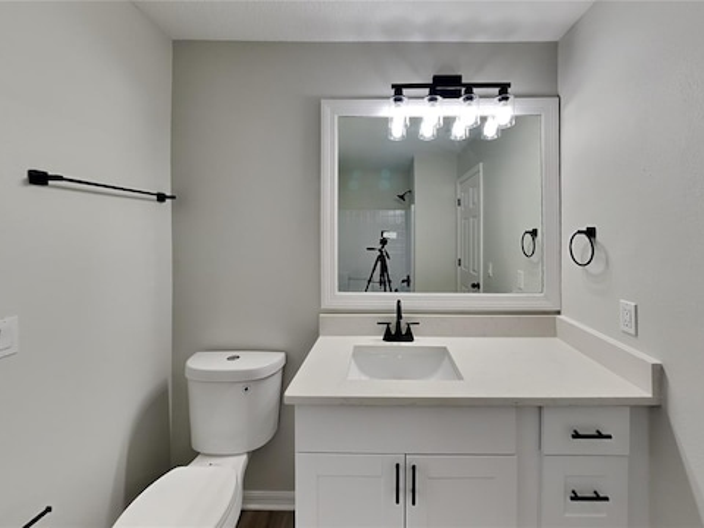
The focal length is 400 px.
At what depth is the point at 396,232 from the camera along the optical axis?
6.26 ft

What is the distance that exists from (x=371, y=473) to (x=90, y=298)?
3.76 feet

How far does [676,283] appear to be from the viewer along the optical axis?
1030mm

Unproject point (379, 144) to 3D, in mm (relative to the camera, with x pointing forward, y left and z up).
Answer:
(1922, -140, 581)

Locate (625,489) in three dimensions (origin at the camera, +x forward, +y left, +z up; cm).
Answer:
(116, -85, -70)

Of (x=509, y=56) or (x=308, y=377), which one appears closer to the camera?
(x=308, y=377)

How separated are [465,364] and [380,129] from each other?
1162 millimetres

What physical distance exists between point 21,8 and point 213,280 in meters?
1.17

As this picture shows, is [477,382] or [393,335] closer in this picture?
[477,382]

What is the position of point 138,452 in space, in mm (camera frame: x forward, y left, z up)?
(1777, 907, -810)

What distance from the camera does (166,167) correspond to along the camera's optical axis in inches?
77.2

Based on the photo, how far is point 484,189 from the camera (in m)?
1.86

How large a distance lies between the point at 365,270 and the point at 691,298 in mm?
1273

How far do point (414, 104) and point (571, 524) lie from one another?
1749 millimetres

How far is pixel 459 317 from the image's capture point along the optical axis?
1.88 m

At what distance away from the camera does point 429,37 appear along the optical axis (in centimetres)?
182

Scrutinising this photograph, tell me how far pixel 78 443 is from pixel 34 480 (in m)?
0.17

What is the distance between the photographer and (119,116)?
1.63 m

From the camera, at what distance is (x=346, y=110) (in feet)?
6.25

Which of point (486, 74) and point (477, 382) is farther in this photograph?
point (486, 74)

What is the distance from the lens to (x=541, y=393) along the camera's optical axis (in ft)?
3.86
